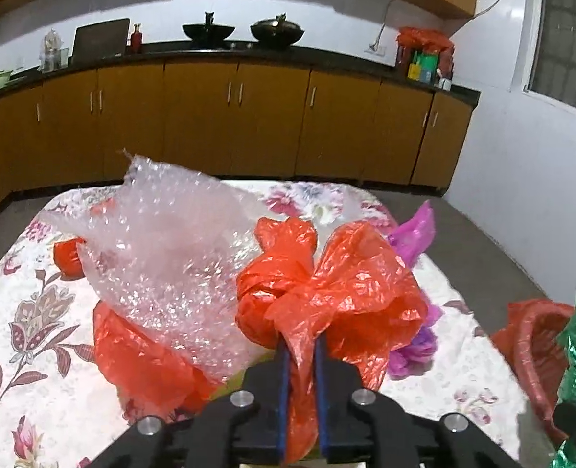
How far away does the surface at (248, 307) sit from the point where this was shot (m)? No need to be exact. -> That's 0.13 meters.
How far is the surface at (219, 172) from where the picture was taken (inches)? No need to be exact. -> Looks like 64 inches.
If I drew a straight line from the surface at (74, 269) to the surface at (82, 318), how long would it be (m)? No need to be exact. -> Roughly 0.06 meters.
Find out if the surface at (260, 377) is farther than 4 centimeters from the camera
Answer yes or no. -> yes
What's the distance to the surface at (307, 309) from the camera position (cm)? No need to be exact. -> I'd estimate 12 centimeters.
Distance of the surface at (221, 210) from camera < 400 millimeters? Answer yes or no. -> yes
